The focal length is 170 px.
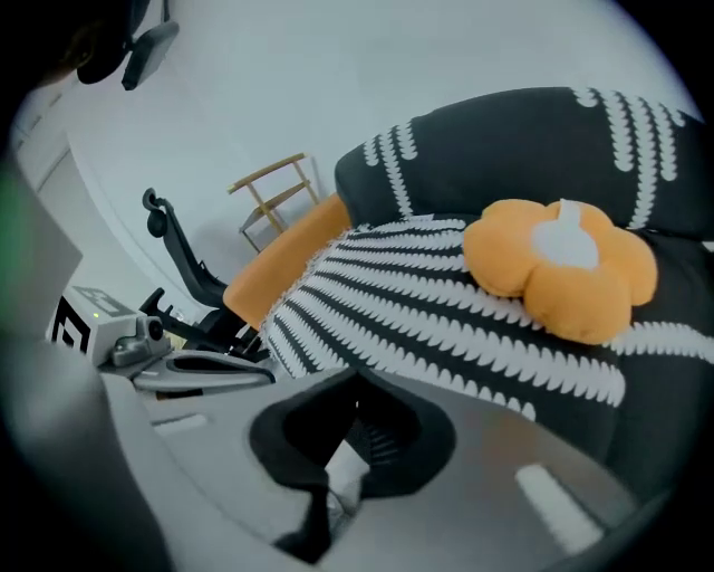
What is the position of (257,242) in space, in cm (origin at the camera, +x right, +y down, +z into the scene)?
(-77.2, -33.1, 115.5)

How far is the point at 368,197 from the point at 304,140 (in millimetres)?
464

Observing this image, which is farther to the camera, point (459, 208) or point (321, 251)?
point (321, 251)

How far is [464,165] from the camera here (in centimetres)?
32.0

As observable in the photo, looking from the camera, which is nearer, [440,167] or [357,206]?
[440,167]

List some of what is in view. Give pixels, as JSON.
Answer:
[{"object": "big black-and-white striped pillow", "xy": [446, 324]}, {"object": "orange flower", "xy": [558, 263]}, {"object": "dark pillow", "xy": [502, 145]}]

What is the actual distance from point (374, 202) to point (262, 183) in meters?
0.984

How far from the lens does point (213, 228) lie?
0.937 m

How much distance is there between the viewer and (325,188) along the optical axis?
2.496 ft

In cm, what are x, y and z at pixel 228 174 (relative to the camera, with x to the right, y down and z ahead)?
(-93.9, -80.5, 90.6)

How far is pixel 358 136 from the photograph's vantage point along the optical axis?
1.625 ft

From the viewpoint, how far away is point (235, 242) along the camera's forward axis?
3.480ft

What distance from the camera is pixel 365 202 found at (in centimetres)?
57.6

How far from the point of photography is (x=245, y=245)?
1111mm

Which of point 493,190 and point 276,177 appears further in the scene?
point 276,177

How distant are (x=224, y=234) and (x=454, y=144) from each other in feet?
4.511

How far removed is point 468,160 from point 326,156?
58.1 cm

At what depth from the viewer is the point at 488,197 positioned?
1.067ft
